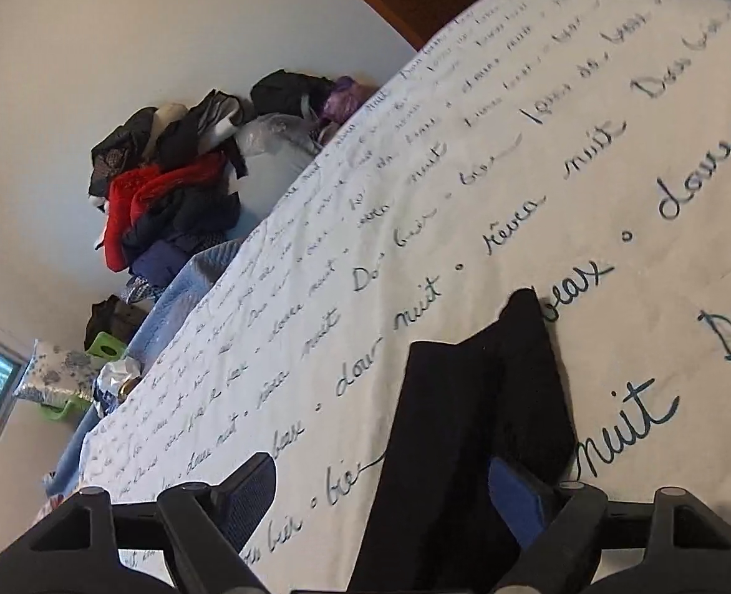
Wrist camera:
Point column 340, row 233 appears at a camera distance of 34 cm.
A straight line from point column 260, row 387 to point column 458, row 236 would be 17 cm long.
From the camera's viewpoint, the closer of point column 1, row 238 and point column 260, row 387 is point column 260, row 387.
Comparing point column 244, row 23 with point column 690, row 236, the object at greater depth is point column 244, row 23.
From point column 340, row 233 to point column 194, row 546 it is 29 cm.
From the viewpoint of this photo, point column 194, row 546 is 7 cm away.
The camera depth at point column 458, row 236 is 22 cm.
